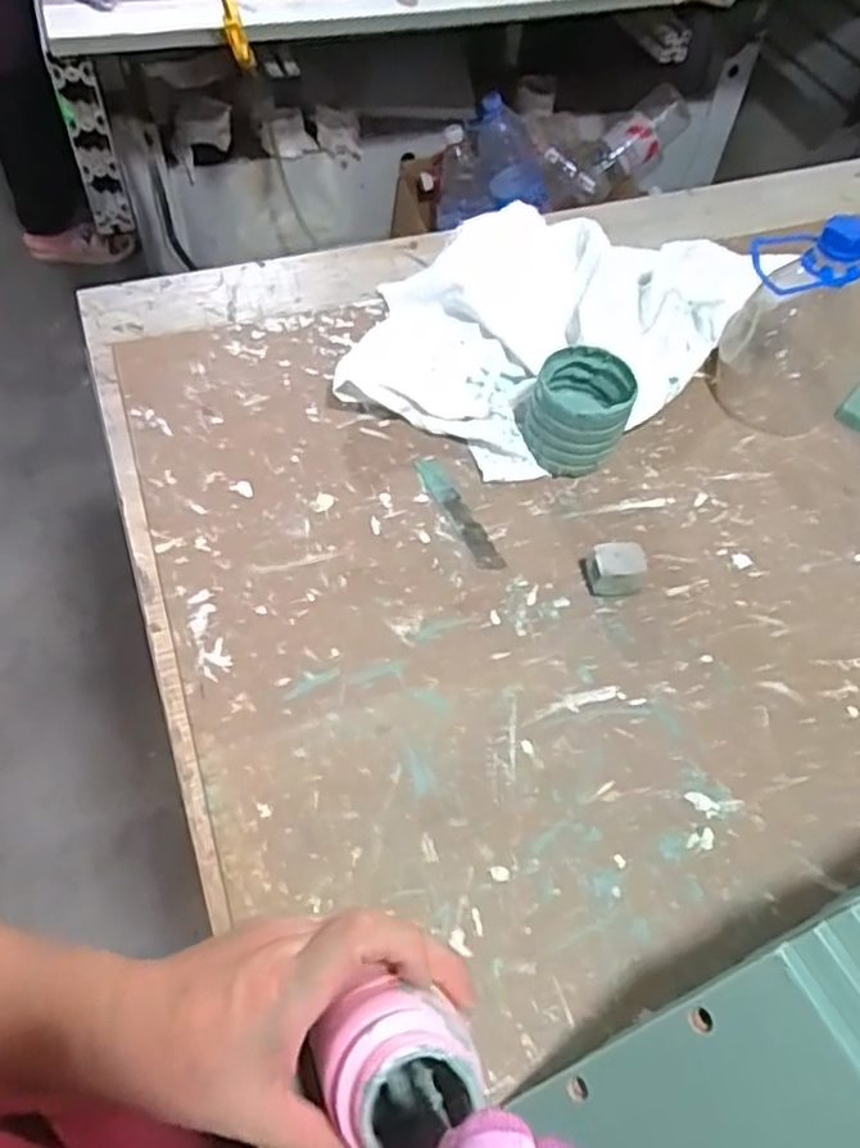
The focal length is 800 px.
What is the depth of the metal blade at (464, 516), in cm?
52.7
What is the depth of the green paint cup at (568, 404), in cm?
54.5
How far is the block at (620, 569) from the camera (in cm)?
49.1
